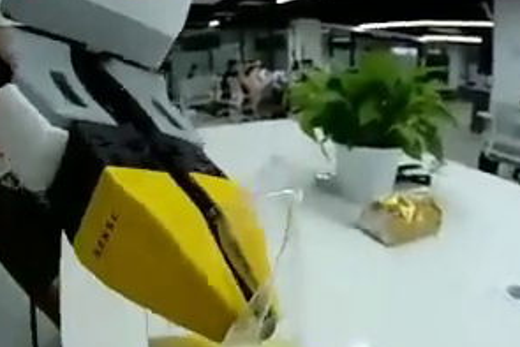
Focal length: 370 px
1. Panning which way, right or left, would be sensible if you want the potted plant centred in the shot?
right
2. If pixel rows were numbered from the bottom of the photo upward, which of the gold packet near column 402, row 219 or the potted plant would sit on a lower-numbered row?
the gold packet
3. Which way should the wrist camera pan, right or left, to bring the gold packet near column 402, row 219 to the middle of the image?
right
